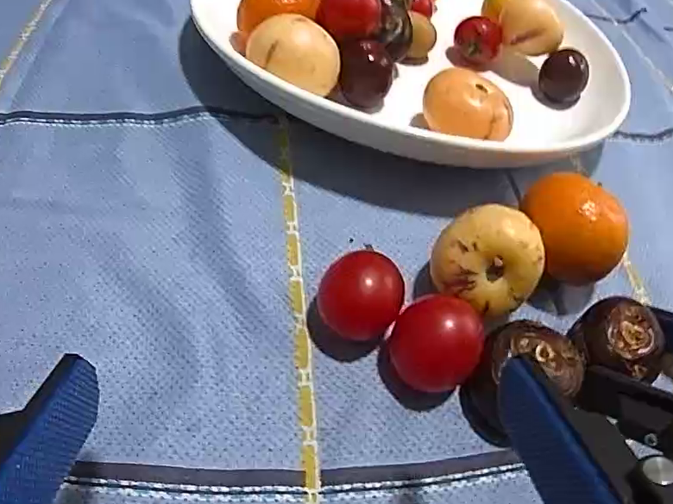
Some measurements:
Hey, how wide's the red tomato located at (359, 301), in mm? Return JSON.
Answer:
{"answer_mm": 27}
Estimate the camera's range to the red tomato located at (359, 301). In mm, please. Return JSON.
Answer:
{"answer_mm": 165}
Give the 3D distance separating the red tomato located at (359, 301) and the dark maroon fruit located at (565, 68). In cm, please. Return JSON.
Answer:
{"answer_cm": 19.5}
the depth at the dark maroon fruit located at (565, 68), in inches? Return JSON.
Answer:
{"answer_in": 10.2}
